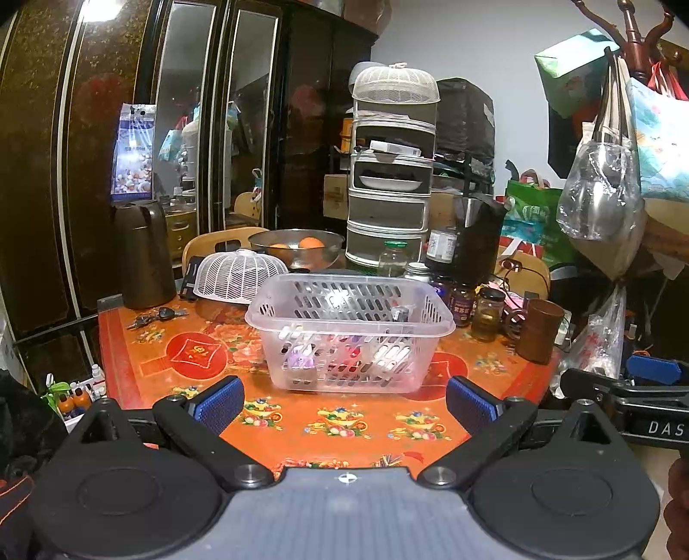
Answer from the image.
If you stretched a string from the spot at pixel (75, 283) straight to the spot at pixel (188, 312), how long would it be in centimeters? 68.0 cm
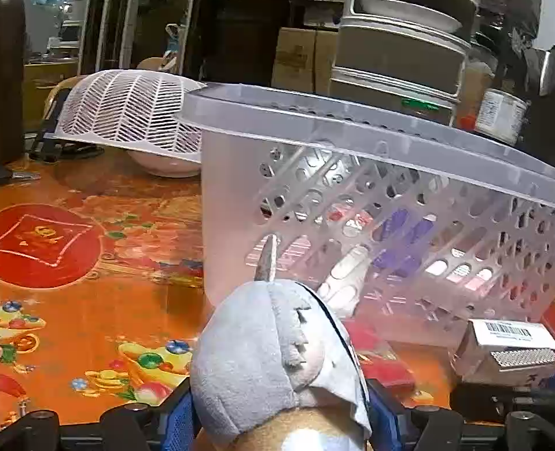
If you stretched a string from the spot at pixel (385, 250) straight to the spot at pixel (327, 85), how long would it be in centimeters? 117.1 cm
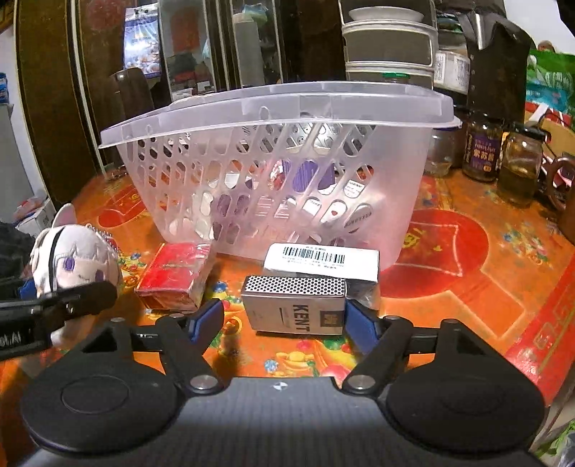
If you stretched a string from the spot at pixel (109, 273) straight to the spot at pixel (270, 197), how long would it be in centimeters? 12.3 cm
